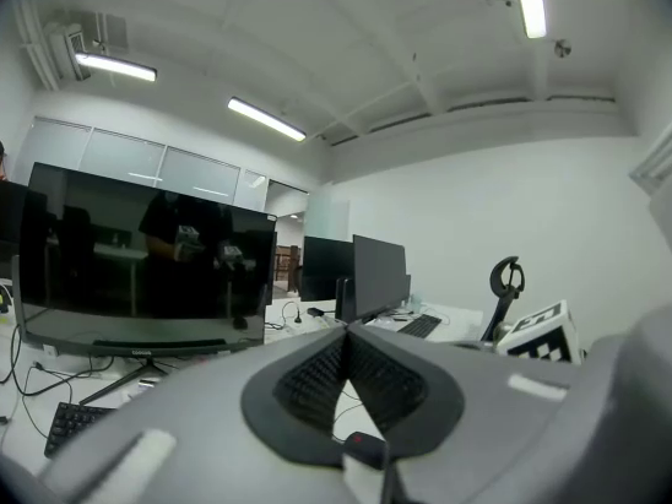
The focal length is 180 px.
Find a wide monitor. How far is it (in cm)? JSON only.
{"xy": [329, 260], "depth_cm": 106.7}
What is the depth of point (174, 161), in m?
1.93
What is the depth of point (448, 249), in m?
2.03
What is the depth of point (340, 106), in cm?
268.9
